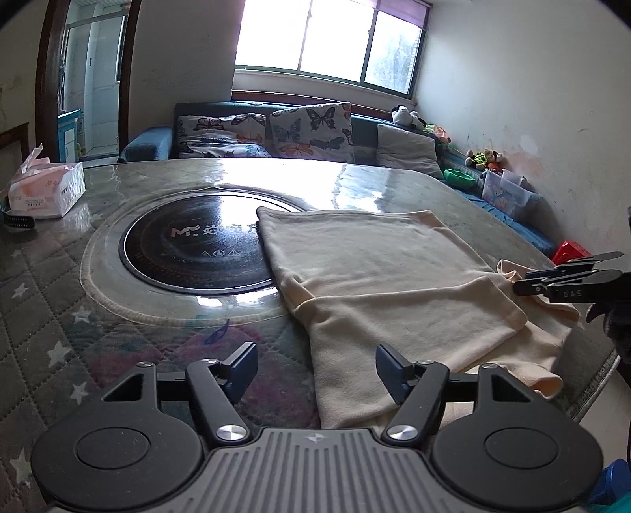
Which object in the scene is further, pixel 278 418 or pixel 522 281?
pixel 522 281

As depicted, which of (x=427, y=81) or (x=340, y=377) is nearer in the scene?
(x=340, y=377)

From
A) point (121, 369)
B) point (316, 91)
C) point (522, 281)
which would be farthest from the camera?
point (316, 91)

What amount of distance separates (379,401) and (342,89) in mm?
3125

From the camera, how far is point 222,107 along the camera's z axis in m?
1.725

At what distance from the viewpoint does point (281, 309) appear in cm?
24.8

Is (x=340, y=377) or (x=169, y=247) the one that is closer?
(x=340, y=377)

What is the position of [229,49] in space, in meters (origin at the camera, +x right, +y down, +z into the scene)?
(-0.631, -1.629, 1.572)

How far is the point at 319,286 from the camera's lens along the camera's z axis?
27.1 cm

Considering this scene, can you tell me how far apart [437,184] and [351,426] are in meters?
0.739

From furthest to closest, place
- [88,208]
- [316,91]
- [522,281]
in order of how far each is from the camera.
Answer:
[316,91], [88,208], [522,281]

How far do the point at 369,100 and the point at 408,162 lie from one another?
1084mm

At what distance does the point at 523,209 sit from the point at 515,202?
84mm

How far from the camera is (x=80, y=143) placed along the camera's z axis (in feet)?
8.642

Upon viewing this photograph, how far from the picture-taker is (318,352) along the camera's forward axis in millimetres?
197

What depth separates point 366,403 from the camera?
0.168m

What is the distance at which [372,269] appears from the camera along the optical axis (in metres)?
0.310

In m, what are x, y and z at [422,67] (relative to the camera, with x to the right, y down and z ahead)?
(1.200, -2.420, 2.606)

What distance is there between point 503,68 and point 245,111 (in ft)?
7.315

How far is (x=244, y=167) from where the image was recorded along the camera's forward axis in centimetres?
56.4

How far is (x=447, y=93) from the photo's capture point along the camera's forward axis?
94.47 inches

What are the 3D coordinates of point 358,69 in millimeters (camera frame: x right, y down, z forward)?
(433, -2231, 2569)

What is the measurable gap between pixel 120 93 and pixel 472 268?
7.749 feet
